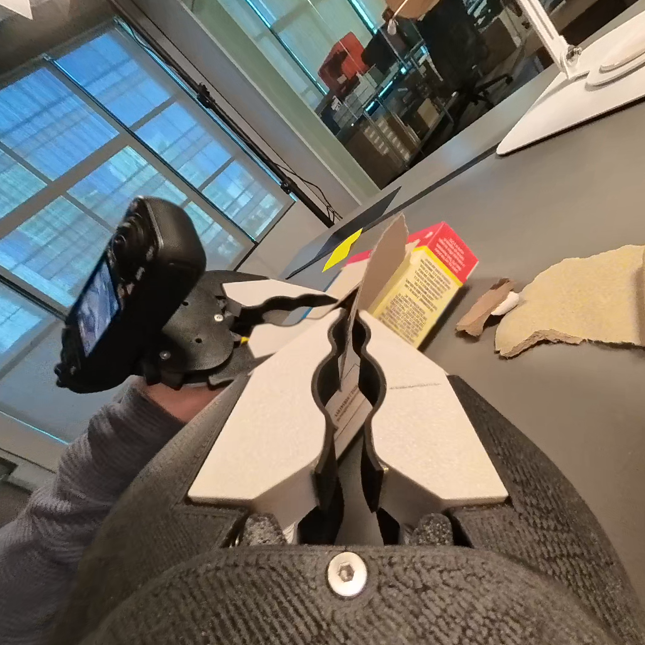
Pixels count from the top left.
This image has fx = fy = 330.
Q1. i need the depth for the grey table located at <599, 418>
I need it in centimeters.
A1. 11.3 cm

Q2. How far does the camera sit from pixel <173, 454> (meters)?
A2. 0.075 m

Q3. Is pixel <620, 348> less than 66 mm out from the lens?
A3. Nope

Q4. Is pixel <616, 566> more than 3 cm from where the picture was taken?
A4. Yep

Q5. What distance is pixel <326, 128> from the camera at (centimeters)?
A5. 352.6 cm

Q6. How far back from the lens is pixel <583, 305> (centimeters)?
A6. 15.0 cm

